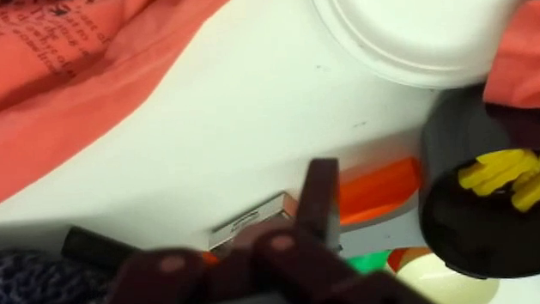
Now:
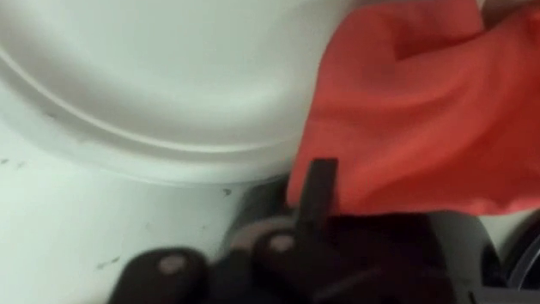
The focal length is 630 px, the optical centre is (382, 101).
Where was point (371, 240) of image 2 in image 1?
[526, 120]
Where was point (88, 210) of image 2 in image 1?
[355, 96]
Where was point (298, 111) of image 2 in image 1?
[482, 49]
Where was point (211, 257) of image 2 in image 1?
[415, 125]
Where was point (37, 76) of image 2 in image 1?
[354, 26]
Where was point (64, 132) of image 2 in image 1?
[366, 55]
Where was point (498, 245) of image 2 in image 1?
out of view
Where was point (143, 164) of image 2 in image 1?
[400, 74]
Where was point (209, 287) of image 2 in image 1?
on the gripper
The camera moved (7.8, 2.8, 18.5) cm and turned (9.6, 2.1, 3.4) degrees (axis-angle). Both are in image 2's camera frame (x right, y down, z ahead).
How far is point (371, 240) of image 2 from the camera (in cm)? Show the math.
Match in image 1: (526, 120)
Lens distortion: small
With the camera's turn undone = (526, 120) rotated by (-9.6, -2.1, -3.4) degrees = (508, 219)
Disparity in x = 508 − 371 = 137 px
Pixels from centre = 508 − 382 = 126 px
Depth = (focal length × move right − pixels from centre × move ahead) / disparity = (630 × 7.8 − 126 × 18.5) / 137 = (4914 − 2331) / 137 = 2583 / 137 = 18.9 cm
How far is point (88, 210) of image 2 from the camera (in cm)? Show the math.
Match in image 1: (355, 96)
Lens distortion: small
With the camera's turn undone = (355, 96) rotated by (-9.6, -2.1, -3.4) degrees = (334, 205)
Disparity in x = 334 − 88 = 246 px
Pixels from centre = 334 − 382 = -48 px
Depth = (focal length × move right − pixels from centre × move ahead) / disparity = (630 × 7.8 − (-48) × 18.5) / 246 = (4914 − (-888)) / 246 = 5802 / 246 = 23.6 cm
